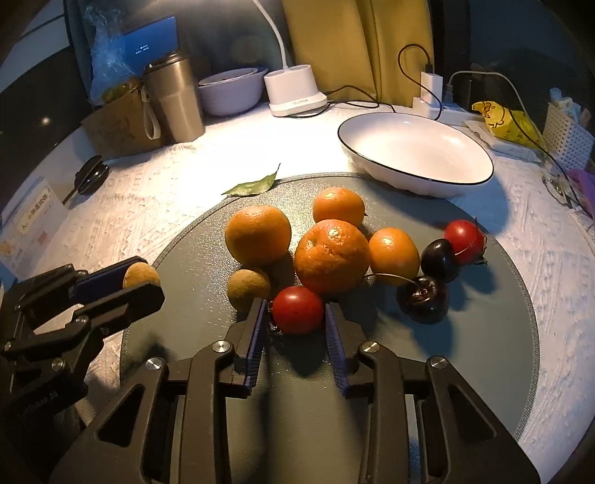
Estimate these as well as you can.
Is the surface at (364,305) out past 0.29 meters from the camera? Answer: no
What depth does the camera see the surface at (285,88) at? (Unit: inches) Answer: 13.7 inches
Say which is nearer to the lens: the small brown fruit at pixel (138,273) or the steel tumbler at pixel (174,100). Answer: the small brown fruit
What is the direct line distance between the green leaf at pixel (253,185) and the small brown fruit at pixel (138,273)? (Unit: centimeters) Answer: 14.7 centimeters
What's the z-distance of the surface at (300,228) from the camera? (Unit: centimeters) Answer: 17.9 centimeters
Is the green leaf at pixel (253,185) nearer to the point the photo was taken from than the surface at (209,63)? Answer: yes
